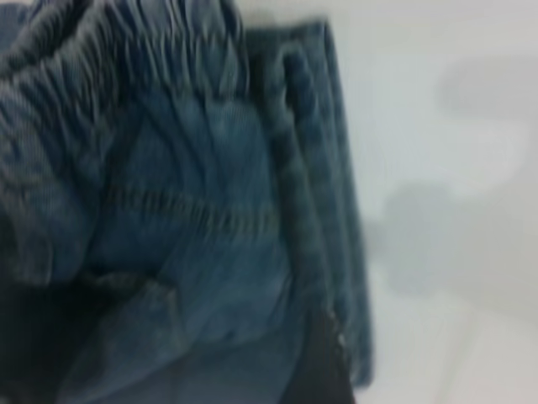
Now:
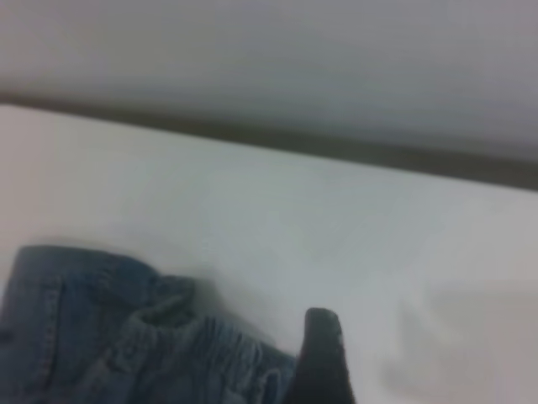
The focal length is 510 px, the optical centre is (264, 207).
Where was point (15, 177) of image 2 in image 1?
out of view
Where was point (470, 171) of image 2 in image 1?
out of view
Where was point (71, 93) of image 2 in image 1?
out of view
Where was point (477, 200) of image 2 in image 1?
out of view
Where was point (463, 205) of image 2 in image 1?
out of view
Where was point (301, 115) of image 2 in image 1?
out of view
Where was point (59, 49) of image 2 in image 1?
out of view
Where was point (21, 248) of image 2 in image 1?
out of view
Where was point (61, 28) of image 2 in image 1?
out of view
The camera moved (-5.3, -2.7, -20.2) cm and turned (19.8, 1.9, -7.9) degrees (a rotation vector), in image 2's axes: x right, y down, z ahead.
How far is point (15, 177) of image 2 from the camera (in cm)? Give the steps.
Match in image 1: out of view, so can't triangulate
Depth by eye ≈ 57.8 cm
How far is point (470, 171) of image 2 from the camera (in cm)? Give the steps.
Match in image 1: out of view, so can't triangulate
Depth by eye ≈ 56.8 cm
